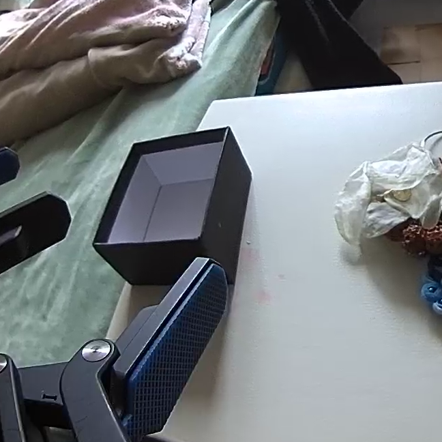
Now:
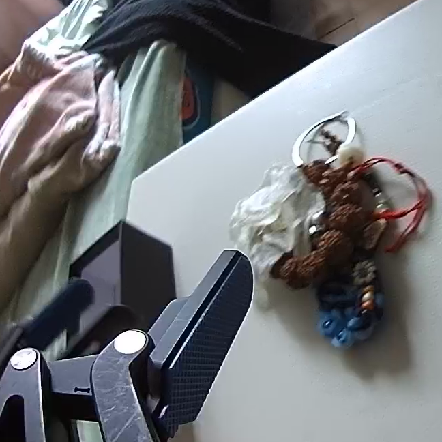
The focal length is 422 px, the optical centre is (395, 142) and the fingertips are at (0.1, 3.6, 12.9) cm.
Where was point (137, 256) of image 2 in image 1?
[232, 167]
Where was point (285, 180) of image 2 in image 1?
[427, 160]
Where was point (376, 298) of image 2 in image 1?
out of view
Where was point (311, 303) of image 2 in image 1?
[419, 269]
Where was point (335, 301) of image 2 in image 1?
out of view
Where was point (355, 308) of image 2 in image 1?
out of view
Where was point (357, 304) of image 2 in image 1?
out of view
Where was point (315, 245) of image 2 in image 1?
out of view
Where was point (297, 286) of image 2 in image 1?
[413, 249]
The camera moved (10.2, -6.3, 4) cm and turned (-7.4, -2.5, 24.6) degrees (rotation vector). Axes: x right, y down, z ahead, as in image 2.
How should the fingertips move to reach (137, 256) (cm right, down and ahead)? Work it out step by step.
Match in image 1: (232, 167)
Lens distortion: too large to triangulate
Depth by eye: about 28.5 cm
Right of the camera: about -20.8 cm
Down from the camera: about 9.1 cm
Offset = (right, down, depth) - fingertips = (-20.8, 9.1, 28.5) - (0.1, 3.6, 12.9) = (-20.9, 5.5, 15.6) cm
Would the fingertips close on that exact spot? no
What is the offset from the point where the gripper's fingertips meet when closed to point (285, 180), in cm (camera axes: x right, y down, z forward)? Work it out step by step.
Match in image 1: (427, 160)
Lens distortion: small
With the camera's turn undone = (427, 160) rotated by (7.4, 2.5, -24.6) degrees = (438, 88)
Shift in x = 438 - 285 = 153 px
Pixels from centre = 438 - 395 = 43 px
Depth = (focal length * move right - pixels from centre * move ahead) / shift = (422 * 10.2 - 43 * 4) / 153 = (4304.4 - 172) / 153 = 4132.4 / 153 = 27.0 cm
Right of the camera: about -7.2 cm
Down from the camera: about 2.5 cm
Offset = (right, down, depth) - fingertips = (-7.2, 2.5, 27.0) - (0.1, 3.6, 12.9) = (-7.3, -1.1, 14.1) cm
Would the fingertips close on that exact spot? no
